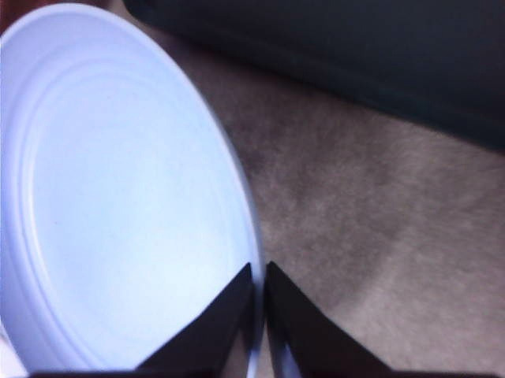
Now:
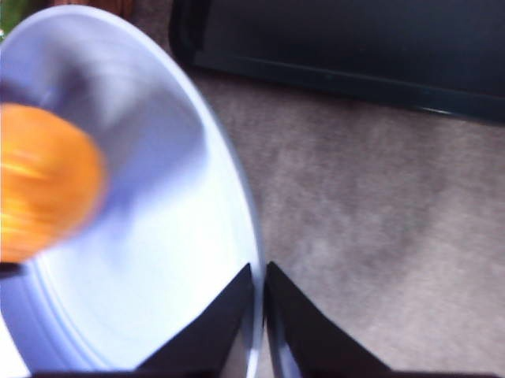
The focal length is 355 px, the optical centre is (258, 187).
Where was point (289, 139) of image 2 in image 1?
[245, 119]
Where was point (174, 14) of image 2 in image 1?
out of view
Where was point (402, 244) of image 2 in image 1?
[342, 231]
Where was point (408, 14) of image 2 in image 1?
[374, 15]
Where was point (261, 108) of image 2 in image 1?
[218, 82]
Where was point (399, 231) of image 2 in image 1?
[341, 219]
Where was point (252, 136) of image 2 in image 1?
hidden
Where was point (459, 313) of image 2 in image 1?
[385, 297]
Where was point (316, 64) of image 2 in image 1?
[281, 47]
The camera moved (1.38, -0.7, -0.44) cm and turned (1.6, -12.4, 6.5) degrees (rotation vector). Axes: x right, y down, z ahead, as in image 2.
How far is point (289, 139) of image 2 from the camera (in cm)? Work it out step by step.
In image 1: (245, 119)
Lens distortion: small
Without the rotation = (245, 119) rotated by (-1.6, 12.4, -6.5) degrees = (315, 126)
Disparity in x = 315 − 289 = 26 px
Pixels from centre = 315 − 258 = 57 px
Depth = (focal length × move right − pixels from centre × move ahead) / disparity = (355 × 1.38 − 57 × (-0.44)) / 26 = (489.9 − (-25.08)) / 26 = 514.98 / 26 = 19.8 cm
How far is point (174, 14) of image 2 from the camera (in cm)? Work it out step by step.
In image 1: out of view, so can't triangulate
Depth ≈ 24.5 cm
